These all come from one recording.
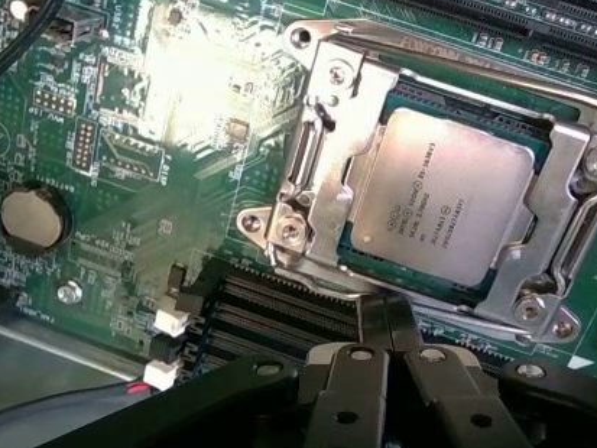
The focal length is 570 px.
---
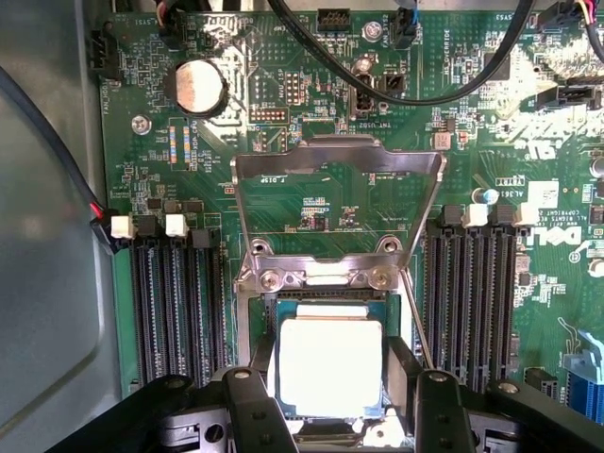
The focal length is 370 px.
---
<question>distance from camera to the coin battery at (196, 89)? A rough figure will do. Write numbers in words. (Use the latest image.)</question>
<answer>one hundred forty-five millimetres</answer>
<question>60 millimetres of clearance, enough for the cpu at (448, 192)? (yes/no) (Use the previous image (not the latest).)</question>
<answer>yes</answer>
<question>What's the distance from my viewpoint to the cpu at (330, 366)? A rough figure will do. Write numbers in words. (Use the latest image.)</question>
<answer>one hundred thirty-seven millimetres</answer>
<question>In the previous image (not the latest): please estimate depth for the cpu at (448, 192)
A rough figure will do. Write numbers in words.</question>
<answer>one hundred forty-six millimetres</answer>
